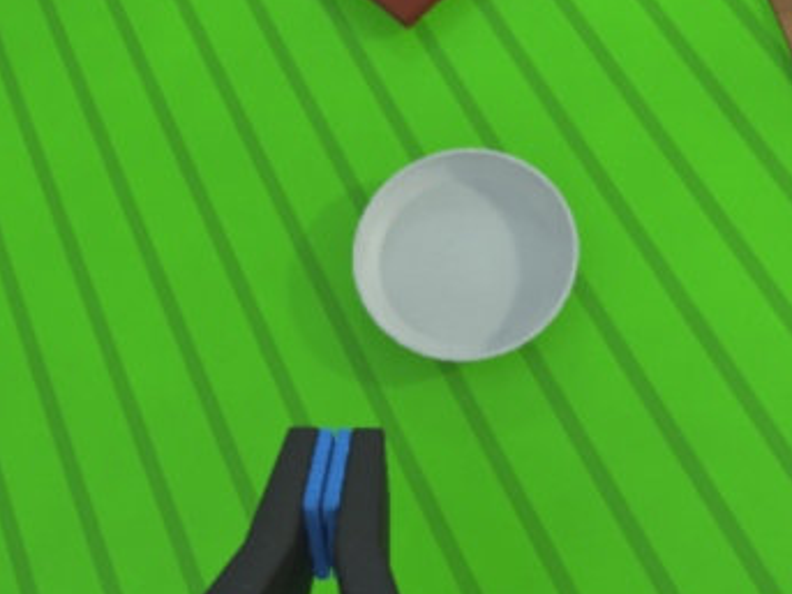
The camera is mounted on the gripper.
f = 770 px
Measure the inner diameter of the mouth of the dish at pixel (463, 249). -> 5.2 centimeters
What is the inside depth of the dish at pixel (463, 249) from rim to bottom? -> 0.6 centimeters
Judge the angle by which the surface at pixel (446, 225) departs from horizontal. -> 0°
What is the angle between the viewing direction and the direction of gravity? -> 21°
